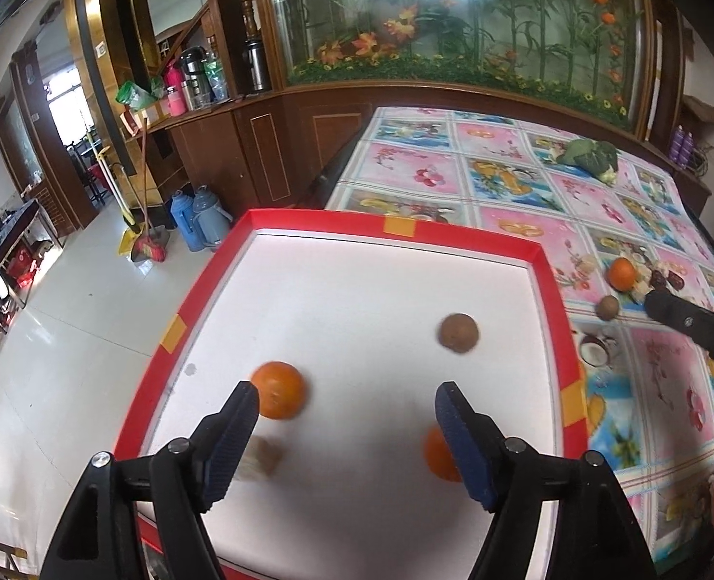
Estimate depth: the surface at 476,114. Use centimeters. approx. 50.7cm
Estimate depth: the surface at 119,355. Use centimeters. approx. 111.2cm
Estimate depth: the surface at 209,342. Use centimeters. approx. 19.1cm
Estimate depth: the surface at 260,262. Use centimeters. approx. 24.4cm
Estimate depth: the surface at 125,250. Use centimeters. approx. 165.5cm
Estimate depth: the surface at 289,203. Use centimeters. approx. 157.7cm
